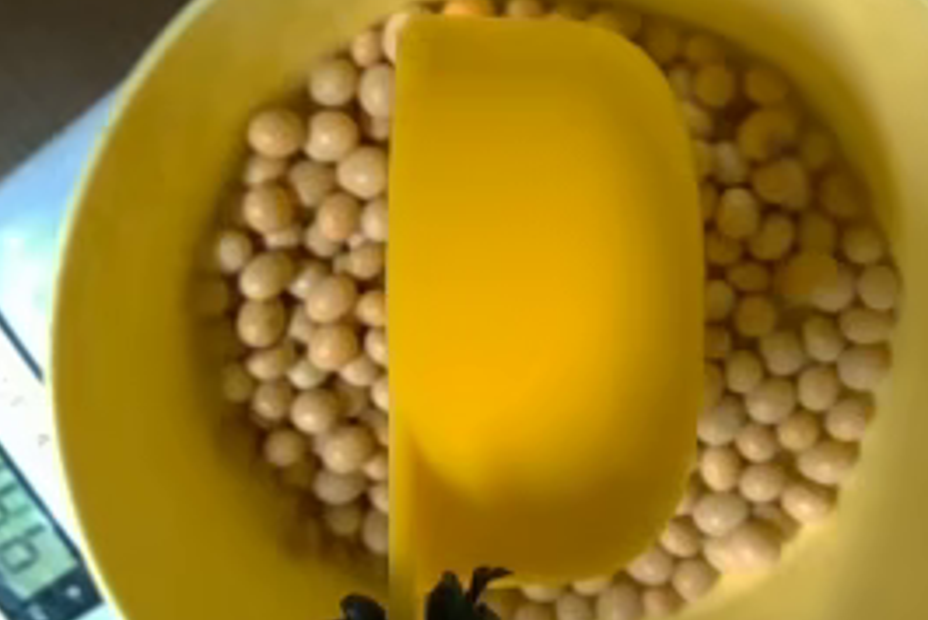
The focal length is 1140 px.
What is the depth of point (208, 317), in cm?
15.9
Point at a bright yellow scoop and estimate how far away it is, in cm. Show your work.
Position in the image: (541, 166)
Endpoints: (546, 22), (546, 579)
Size in pixels = 579 - 22 = 557 px
Actual size ≈ 5.7 cm
Distance from the camera = focal length * actual size / size in pixels = 1140 * 5.7 / 557 = 11.7 cm
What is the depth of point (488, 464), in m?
0.106
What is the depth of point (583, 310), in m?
0.109
